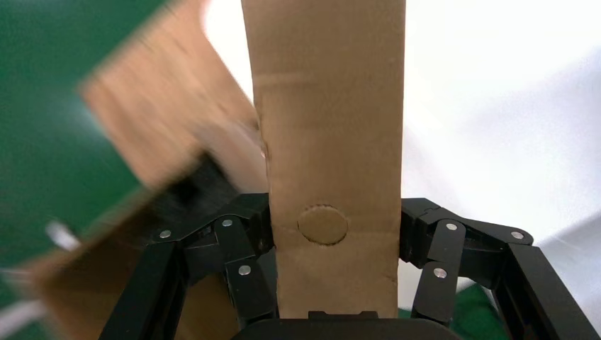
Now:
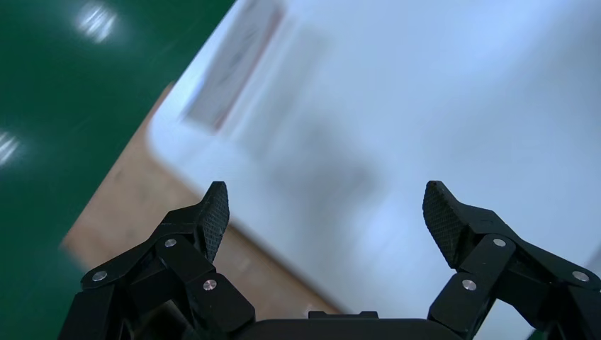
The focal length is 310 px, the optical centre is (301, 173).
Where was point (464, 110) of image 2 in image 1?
[523, 97]
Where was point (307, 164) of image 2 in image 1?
hidden
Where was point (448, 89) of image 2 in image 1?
[519, 73]
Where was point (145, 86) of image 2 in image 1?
out of view
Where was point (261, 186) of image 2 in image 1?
hidden
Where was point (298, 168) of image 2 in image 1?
hidden
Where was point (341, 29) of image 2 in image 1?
out of view
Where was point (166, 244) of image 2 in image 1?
on the gripper
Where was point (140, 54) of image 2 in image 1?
out of view
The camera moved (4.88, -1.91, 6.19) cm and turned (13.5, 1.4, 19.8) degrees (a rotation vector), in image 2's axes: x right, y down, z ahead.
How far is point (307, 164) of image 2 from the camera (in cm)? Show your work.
Match in image 1: hidden, so can't triangulate
Depth ≈ 33.3 cm
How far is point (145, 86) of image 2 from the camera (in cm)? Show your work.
Match in image 1: out of view, so can't triangulate
Depth ≈ 36.9 cm
